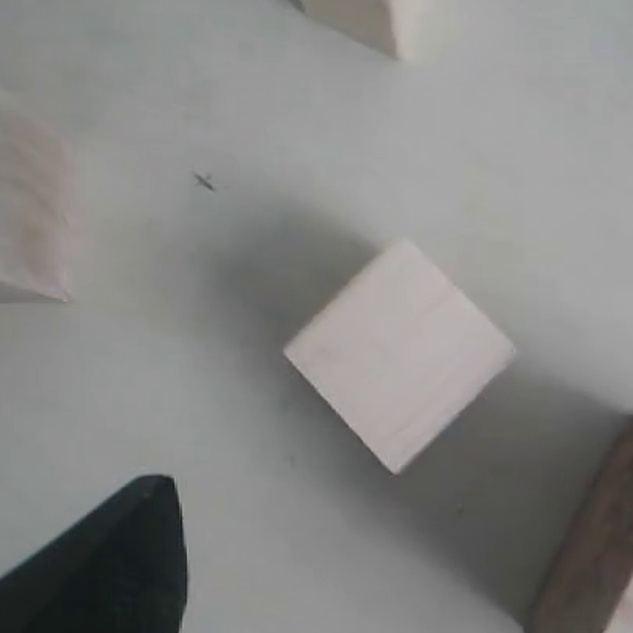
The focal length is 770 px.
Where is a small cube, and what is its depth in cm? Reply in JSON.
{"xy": [401, 351], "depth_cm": 22.4}
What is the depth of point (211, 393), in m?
0.274
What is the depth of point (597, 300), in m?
0.275
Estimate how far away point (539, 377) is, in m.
0.272
